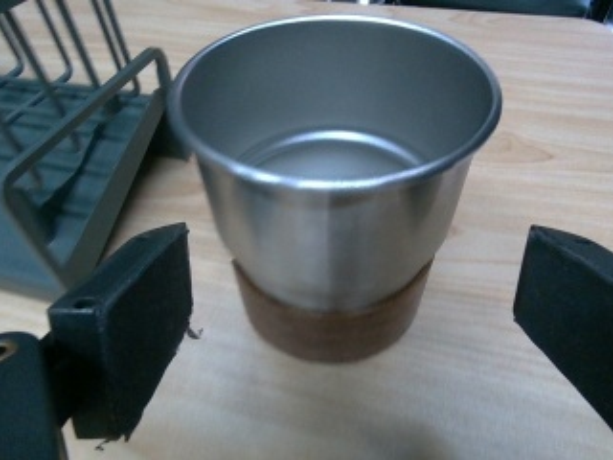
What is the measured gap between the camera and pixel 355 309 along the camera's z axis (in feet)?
0.379

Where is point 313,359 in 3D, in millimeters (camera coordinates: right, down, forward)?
(2, 43, 139)

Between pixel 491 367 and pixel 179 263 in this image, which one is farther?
pixel 491 367

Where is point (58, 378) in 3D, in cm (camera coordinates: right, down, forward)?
(-3.5, 2.1, 5.9)

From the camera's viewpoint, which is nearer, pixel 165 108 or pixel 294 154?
pixel 294 154

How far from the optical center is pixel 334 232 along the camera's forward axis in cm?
8.8

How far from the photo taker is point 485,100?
3.96 inches

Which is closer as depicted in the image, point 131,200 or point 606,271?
point 606,271

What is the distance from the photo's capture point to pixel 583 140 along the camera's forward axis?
216 millimetres

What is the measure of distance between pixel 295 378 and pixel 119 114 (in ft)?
0.436

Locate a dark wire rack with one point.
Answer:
(12, 144)

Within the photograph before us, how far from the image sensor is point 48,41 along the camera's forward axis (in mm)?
330

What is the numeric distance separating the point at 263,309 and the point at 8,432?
0.085 meters

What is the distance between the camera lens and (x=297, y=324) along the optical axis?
0.124 m

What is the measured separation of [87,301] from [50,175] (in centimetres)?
13.2

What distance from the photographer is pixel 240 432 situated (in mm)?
127

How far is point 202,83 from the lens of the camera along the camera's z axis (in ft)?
0.369

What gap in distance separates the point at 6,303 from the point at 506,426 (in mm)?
183
